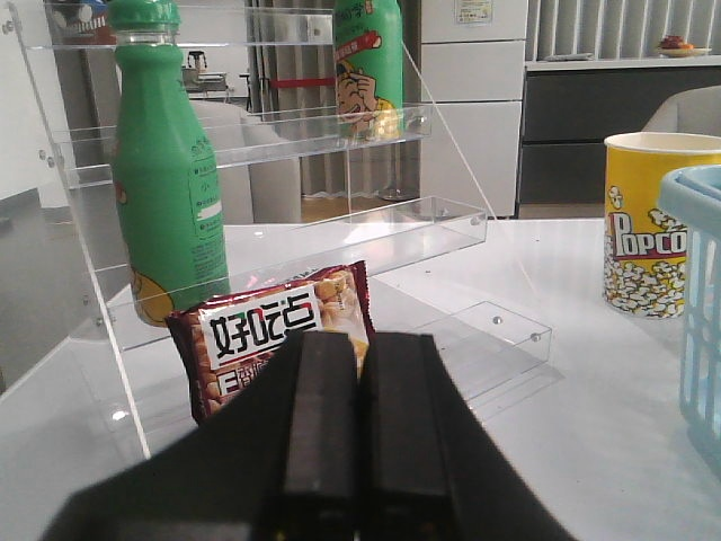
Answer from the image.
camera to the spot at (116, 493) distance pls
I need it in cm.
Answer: about 6.1 centimetres
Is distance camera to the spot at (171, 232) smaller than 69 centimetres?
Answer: yes
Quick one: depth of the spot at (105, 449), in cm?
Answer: about 41.9 centimetres
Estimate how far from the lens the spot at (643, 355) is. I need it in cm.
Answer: about 51.4 centimetres
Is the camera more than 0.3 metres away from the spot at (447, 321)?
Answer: yes
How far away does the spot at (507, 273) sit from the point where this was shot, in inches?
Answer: about 28.2 inches
